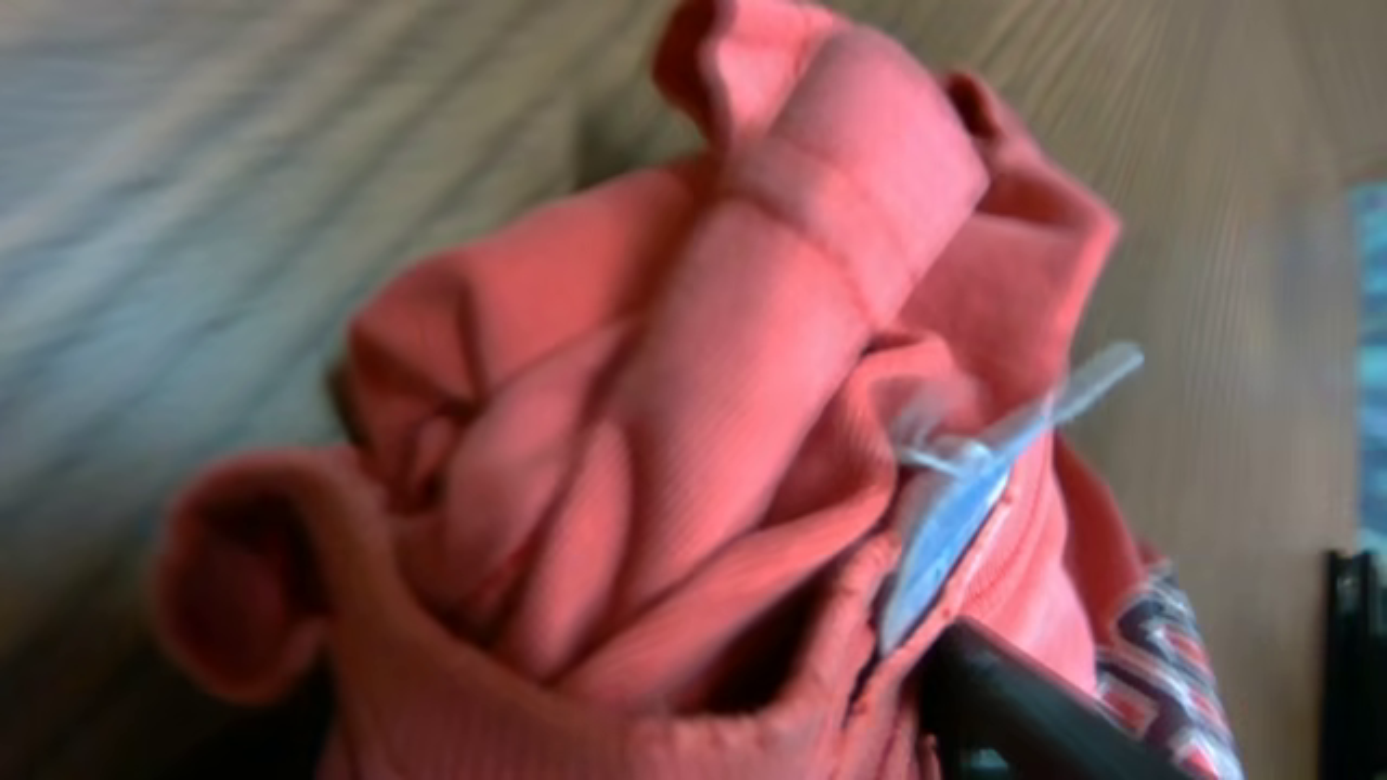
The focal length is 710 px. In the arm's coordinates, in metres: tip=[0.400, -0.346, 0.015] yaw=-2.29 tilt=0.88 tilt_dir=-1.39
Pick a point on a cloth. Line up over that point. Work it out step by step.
Cloth: pixel (571, 570)
Going straight down, the gripper lands at: (689, 640)
Gap right in the image ≈ -0.025 m
Gap up in the image ≈ 0.010 m
Image right, in the arm's axes = (cos(yaw), sin(yaw)) = (cos(-2.29), sin(-2.29)) = (-0.659, -0.752)
Image up, in the arm's axes = (-sin(yaw), cos(yaw)) = (0.752, -0.659)
Move = gap right * image right + gap up * image up = -0.025 * (-0.659, -0.752) + 0.010 * (0.752, -0.659) = (0.024, 0.012) m
Target = tip + move = (0.400, -0.346) + (0.024, 0.012) = (0.424, -0.334) m
Distance to move = sqrt(0.024^2 + 0.012^2) = 0.027 m
Lined up before moving (within 0.02 m)? 0.027 >= 0.02, so no
